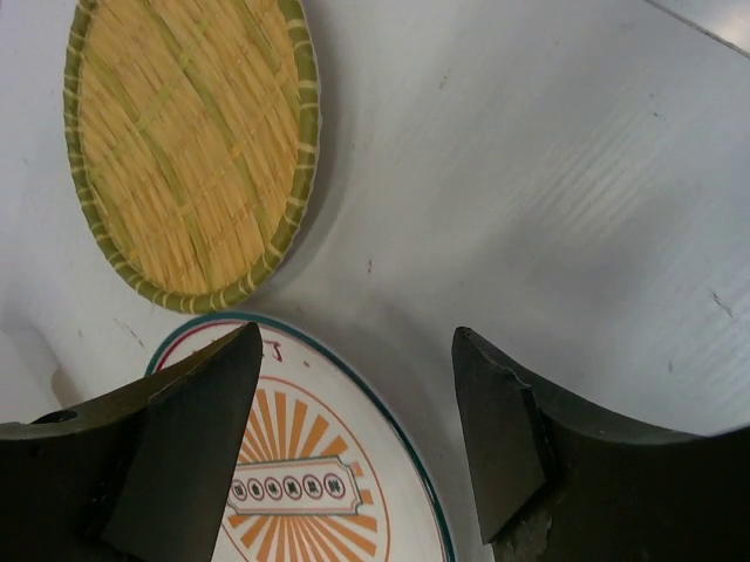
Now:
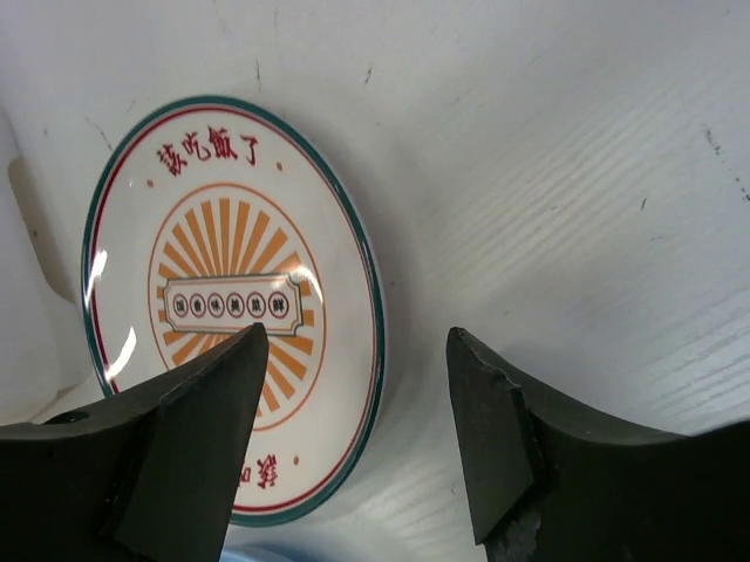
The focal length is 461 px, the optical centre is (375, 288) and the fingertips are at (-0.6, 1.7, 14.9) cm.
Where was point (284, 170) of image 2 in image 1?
[311, 367]
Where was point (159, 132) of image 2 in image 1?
[189, 341]
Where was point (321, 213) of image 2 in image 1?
[355, 401]
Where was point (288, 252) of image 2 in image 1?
[332, 436]
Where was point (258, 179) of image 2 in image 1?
[288, 372]
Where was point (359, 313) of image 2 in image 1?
[412, 489]
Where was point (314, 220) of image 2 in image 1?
[350, 407]
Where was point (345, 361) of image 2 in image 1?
[412, 536]
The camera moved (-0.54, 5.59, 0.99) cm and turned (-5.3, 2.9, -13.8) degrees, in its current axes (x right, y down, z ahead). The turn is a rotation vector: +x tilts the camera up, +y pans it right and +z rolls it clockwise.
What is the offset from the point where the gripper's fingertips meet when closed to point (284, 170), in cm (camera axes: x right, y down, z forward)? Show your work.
Same point in image 1: (311, 367)
Lens distortion: small
With the camera's turn undone = (311, 367) rotated by (5.3, -2.9, 13.8) degrees = (276, 304)
Disparity in y = 304 - 170 = 134 px
Pixels from centre = 304 - 288 = 16 px
Depth = (focal length * move down - pixels from centre * move ahead) / disparity = (461 * 5.59 - 16 * 0.99) / 134 = (2576.99 - 15.84) / 134 = 2561.15 / 134 = 19.1 cm
Right of the camera = (x - centre x) * depth / focal length = (284 - 375) * 19.1 / 461 = -3.8 cm
Down from the camera = (y - centre y) * depth / focal length = (170 - 288) * 19.1 / 461 = -4.9 cm
Offset = (right, down, depth) - fingertips = (-3.8, -4.9, 19.1) - (-0.6, 1.7, 14.9) = (-3.2, -6.6, 4.2) cm
Between the fingers? no
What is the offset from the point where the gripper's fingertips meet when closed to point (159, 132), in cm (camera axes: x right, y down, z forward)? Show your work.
Same point in image 1: (189, 341)
Lens distortion: small
With the camera's turn undone = (189, 341) rotated by (5.3, -2.9, 13.8) degrees = (160, 250)
Disparity in y = 250 - 132 = 118 px
Pixels from centre = 250 - 288 = -38 px
Depth = (focal length * move down - pixels from centre * move ahead) / disparity = (461 * 5.59 - (-38) * 0.99) / 118 = (2576.99 - (-37.62)) / 118 = 2614.61 / 118 = 22.2 cm
Right of the camera = (x - centre x) * depth / focal length = (159 - 375) * 22.2 / 461 = -10.4 cm
Down from the camera = (y - centre y) * depth / focal length = (132 - 288) * 22.2 / 461 = -7.5 cm
Offset = (right, down, depth) - fingertips = (-10.4, -7.5, 22.2) - (-0.6, 1.7, 14.9) = (-9.8, -9.2, 7.3) cm
Between the fingers? no
